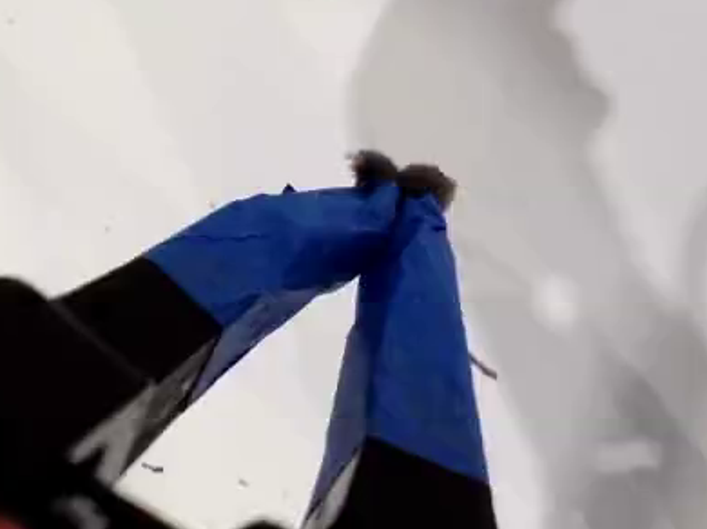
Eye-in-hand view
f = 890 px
Query: What's the difference between how far the spot at (22, 192) is and how far the spot at (700, 278) is from the camera? Report lengths in cm.
Result: 12.4
Query: camera to the spot at (75, 13) distance pls
Report lengths in cm.
Result: 31.6
Query: Give me the depth of the spot at (544, 399). Report lengths in cm.
Result: 26.7
Query: I want to know how far the spot at (700, 278) is from the spot at (544, 399). Report lengths in cm.
Result: 6.0
Query: Using depth, how far is the spot at (392, 75) from the spot at (22, 192)? Report lengths in cm.
Result: 17.5
Query: The spot at (412, 31) — depth? Report lengths in cm.
Result: 25.5
Query: Along the viewing direction, how far away is the spot at (392, 75)? Report lengths in cm.
Result: 26.2
